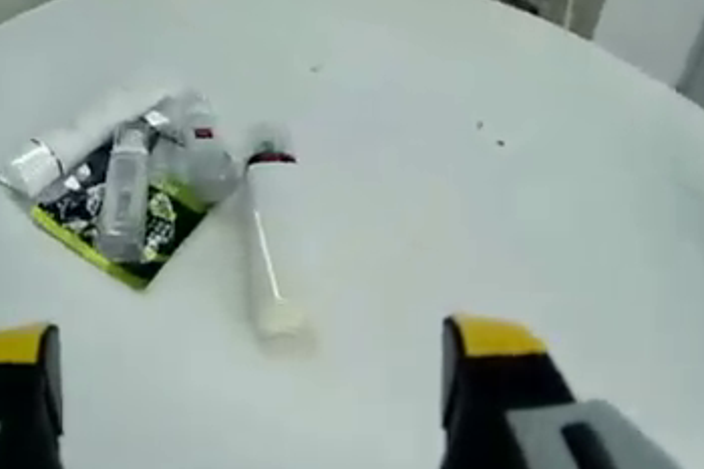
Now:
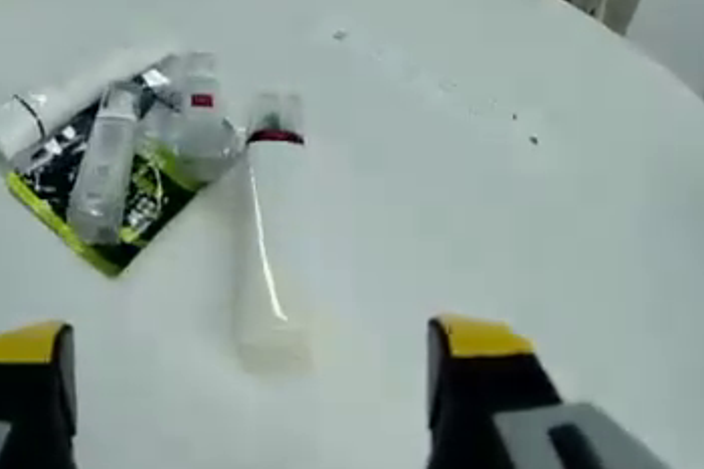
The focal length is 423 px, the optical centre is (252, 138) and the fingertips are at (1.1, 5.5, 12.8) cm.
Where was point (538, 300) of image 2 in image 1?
[531, 284]
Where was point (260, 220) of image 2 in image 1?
[262, 230]
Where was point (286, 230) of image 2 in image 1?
[287, 237]
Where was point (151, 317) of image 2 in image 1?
[176, 322]
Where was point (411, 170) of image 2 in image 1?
[396, 179]
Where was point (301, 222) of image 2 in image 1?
[301, 227]
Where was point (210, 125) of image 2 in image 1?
[212, 155]
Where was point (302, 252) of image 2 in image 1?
[303, 255]
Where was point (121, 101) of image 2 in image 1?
[132, 138]
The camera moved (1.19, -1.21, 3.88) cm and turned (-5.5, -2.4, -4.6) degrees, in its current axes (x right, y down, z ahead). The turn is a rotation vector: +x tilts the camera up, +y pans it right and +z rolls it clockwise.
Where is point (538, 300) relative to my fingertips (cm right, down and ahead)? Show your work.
Same point in image 1: (531, 284)
Lens distortion: too large to triangulate
Depth ≈ 22.2 cm
Right of the camera ≈ 19.4 cm
Down from the camera ≈ 11.0 cm
Offset = (right, down, depth) - fingertips = (19.4, 11.0, 22.2) - (1.1, 5.5, 12.8) = (18.3, 5.5, 9.4) cm
Between the fingers? no
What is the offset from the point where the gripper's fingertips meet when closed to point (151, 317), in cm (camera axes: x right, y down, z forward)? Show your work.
Same point in image 1: (176, 322)
Lens distortion: large, but it mostly cancels out here
Corrected for the turn = (176, 322) rotated by (5.5, 2.4, 4.6) degrees = (184, 269)
Disparity in y = 269 - 317 = -48 px
Pixels from centre = 269 - 138 = 131 px
Depth = (focal length · move down - pixels from centre · move ahead) / disparity = (423 · (-1.21) - 131 · 3.88) / (-48) = (-511.83 - 508.28) / (-48) = -1020.11 / (-48) = 21.3 cm
Right of the camera ≈ -5.5 cm
Down from the camera ≈ 9.8 cm
Offset = (right, down, depth) - fingertips = (-5.5, 9.8, 21.3) - (1.1, 5.5, 12.8) = (-6.6, 4.3, 8.5) cm
Between the fingers? no
